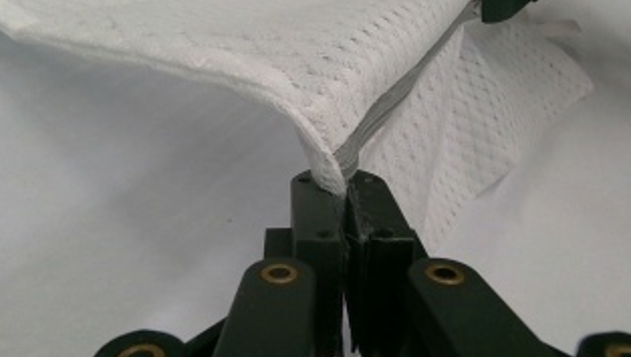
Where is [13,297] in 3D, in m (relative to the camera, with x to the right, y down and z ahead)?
(-0.082, 0.032, 0.111)

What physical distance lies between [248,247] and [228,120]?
50 mm

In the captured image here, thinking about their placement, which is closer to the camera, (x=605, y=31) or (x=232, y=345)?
(x=232, y=345)

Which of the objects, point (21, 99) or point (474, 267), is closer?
point (21, 99)

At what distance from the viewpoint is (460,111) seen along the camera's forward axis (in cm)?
22.5

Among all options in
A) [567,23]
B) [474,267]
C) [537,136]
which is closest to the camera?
[474,267]

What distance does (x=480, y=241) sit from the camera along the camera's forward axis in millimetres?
197

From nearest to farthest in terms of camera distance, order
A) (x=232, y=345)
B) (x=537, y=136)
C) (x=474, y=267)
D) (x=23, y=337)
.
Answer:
(x=232, y=345)
(x=23, y=337)
(x=474, y=267)
(x=537, y=136)

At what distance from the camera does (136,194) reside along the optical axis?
0.455ft

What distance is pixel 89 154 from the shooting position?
0.14 metres

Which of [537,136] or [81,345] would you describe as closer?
[81,345]

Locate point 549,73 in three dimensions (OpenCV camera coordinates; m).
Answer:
(0.144, -0.064, 0.281)

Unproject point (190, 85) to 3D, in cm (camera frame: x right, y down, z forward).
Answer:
(-4.7, -3.5, 16.4)

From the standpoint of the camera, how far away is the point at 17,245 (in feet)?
0.39

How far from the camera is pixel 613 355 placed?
0.06 m

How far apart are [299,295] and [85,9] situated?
147mm

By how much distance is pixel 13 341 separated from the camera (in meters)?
0.11

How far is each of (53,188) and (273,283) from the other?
0.09m

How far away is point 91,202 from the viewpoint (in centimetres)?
13.2

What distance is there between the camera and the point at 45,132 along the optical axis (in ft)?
0.44

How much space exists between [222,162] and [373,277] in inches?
3.62

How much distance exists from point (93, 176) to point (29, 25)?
4.9 centimetres

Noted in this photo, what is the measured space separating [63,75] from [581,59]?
1.050ft
